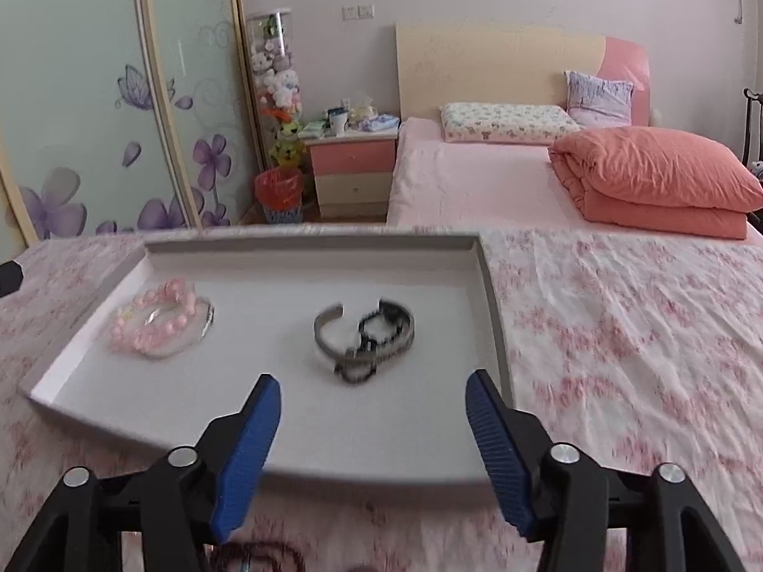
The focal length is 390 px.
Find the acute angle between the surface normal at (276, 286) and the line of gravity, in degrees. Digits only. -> 3
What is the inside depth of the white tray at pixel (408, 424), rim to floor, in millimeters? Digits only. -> 27
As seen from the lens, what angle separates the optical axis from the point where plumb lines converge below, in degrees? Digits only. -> 54
